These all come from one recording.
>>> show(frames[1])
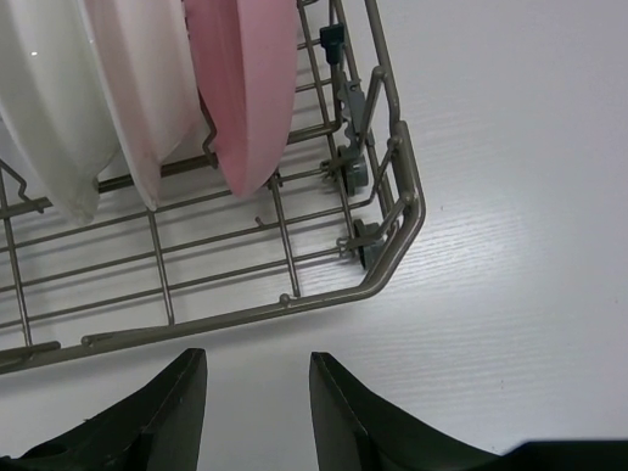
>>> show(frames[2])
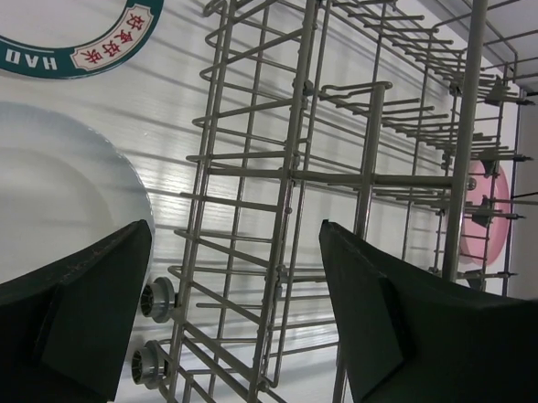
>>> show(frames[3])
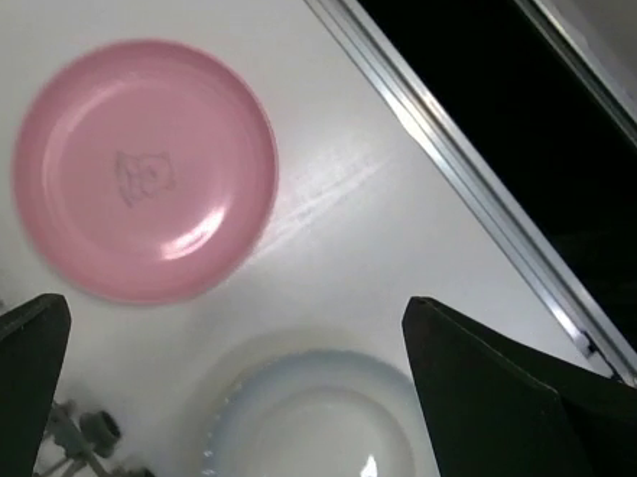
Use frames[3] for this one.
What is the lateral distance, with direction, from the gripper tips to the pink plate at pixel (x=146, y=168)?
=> left: 6.8 centimetres
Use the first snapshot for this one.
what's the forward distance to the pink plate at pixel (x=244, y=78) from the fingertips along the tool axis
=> 9.0 centimetres
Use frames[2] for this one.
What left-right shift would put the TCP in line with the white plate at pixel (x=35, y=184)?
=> left: 14.4 centimetres
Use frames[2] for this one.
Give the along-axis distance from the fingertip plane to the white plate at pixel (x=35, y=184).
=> 8.1 centimetres
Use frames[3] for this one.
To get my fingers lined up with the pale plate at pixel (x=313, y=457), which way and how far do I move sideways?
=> right: 5.9 centimetres
